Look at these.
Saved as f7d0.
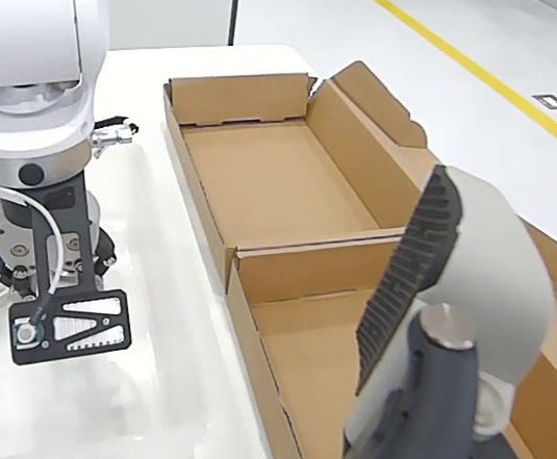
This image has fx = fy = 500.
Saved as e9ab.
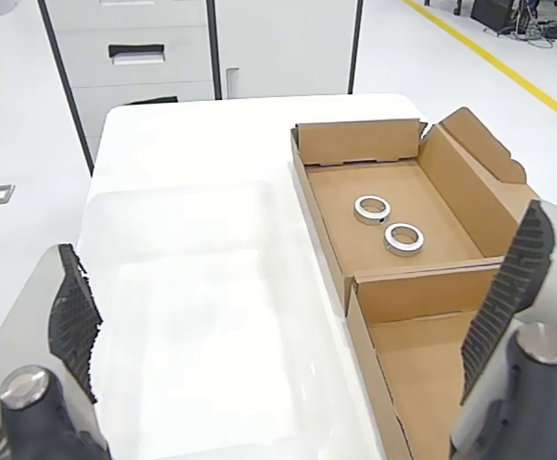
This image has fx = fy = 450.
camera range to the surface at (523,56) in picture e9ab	3017 millimetres
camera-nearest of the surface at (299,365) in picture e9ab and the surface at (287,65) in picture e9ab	the surface at (299,365) in picture e9ab
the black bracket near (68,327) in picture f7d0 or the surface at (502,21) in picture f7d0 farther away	the surface at (502,21) in picture f7d0
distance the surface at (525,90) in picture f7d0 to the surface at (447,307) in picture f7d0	2793 millimetres
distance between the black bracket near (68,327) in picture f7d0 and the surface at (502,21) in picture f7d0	3538 millimetres
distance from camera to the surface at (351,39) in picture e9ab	1130 millimetres
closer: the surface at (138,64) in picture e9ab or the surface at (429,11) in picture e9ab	the surface at (138,64) in picture e9ab
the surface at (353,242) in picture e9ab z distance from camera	574 millimetres
